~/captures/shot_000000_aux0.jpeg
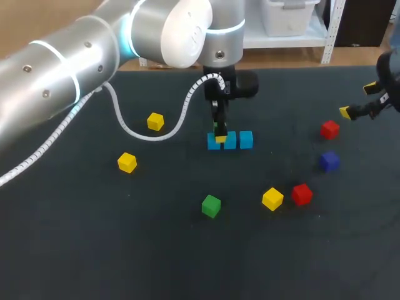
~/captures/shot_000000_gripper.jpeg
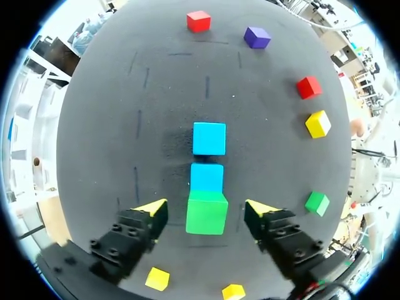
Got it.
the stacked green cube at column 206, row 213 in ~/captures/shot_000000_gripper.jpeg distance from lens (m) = 0.091
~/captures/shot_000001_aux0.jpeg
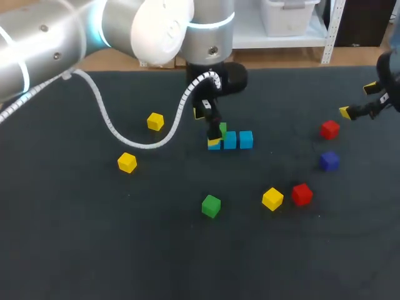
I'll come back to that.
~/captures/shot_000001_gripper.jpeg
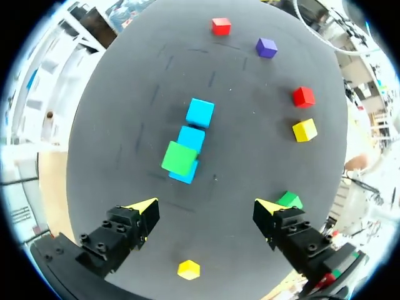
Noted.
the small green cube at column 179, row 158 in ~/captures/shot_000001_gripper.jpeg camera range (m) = 0.134
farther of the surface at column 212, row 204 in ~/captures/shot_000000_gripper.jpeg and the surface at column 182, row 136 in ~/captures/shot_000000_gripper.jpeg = surface at column 182, row 136 in ~/captures/shot_000000_gripper.jpeg
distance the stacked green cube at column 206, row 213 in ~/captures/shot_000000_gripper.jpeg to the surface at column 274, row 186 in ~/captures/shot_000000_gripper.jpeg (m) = 0.112
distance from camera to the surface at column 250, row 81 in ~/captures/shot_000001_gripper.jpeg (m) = 0.192
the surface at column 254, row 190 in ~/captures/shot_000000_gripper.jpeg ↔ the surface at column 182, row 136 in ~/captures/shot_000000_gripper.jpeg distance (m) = 0.111
